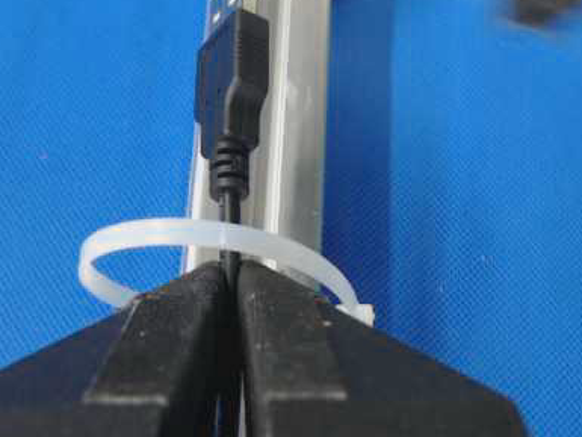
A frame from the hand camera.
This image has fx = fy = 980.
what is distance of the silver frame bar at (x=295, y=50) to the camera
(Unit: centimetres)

Around 24 centimetres

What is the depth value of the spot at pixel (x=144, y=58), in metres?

Around 0.27 metres

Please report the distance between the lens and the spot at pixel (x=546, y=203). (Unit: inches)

Around 10 inches

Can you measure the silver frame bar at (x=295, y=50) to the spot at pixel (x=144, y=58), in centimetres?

Around 5 centimetres

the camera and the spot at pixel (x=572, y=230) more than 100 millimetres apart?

Yep

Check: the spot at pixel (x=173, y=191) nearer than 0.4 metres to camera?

Yep

